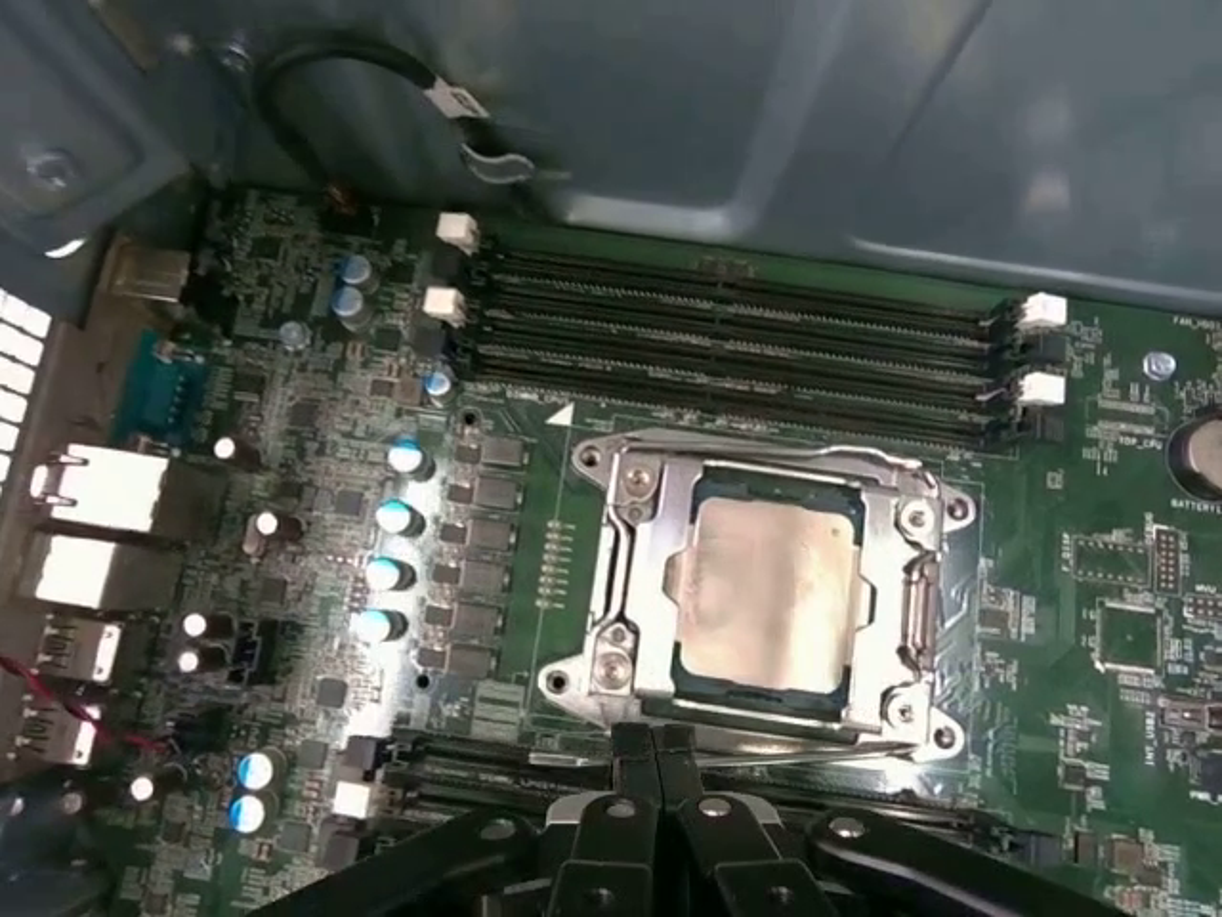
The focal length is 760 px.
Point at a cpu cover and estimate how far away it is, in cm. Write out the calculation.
Position in the image: (644, 554)
Opposite edges: (595, 582), (935, 612)
Size in pixels = √((935 − 595)² + (612 − 582)²) = 341 px
True size ≈ 8.2 cm
Depth = focal length × true size ÷ size in pixels = 760 × 8.2 ÷ 341 = 18.3 cm
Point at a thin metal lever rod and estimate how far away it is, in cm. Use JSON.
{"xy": [814, 759], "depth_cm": 17.8}
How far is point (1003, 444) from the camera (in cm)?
19.4
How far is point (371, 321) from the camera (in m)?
0.20
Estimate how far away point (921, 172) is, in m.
0.17
